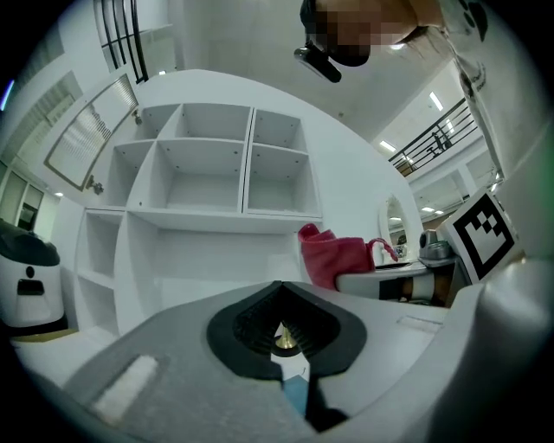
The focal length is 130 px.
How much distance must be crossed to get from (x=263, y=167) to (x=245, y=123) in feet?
1.046

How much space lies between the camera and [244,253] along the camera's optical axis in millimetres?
570

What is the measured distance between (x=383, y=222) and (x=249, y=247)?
3.216 ft

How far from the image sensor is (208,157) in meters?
0.506

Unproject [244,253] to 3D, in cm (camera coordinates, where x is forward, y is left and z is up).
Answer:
(56.8, 15.5, -15.4)

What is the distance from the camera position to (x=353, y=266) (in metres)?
0.133

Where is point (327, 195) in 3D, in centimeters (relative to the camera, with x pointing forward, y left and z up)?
(81.4, -31.8, 16.3)

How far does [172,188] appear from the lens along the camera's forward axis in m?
0.547

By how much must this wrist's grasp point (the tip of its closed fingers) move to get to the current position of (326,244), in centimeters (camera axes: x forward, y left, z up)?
(3.6, -4.8, 2.5)

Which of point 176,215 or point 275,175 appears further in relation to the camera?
point 275,175

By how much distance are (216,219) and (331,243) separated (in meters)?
0.343

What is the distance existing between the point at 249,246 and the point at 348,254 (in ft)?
1.649

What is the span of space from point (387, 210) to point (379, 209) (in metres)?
0.066

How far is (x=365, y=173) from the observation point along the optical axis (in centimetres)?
103.5

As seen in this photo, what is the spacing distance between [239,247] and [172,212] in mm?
320

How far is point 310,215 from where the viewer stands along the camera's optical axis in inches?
17.03

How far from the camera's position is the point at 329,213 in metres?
0.774

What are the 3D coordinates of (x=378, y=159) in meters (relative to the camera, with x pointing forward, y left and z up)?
(1.233, -1.172, 0.711)

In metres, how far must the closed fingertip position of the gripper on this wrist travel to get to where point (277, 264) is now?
0.321

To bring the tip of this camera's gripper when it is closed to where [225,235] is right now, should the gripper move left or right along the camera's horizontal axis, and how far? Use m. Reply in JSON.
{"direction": "left", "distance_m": 0.251}

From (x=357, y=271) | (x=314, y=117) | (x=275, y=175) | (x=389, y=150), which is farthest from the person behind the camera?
(x=389, y=150)

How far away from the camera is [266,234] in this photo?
0.620m

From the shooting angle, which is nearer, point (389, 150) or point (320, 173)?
point (320, 173)

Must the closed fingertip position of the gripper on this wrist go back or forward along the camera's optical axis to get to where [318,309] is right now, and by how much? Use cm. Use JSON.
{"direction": "back", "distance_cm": 4.5}

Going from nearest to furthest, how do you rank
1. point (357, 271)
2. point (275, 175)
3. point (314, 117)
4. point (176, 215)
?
point (357, 271) → point (176, 215) → point (275, 175) → point (314, 117)

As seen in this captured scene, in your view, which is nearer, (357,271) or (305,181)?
(357,271)

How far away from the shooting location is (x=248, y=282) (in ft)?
1.761
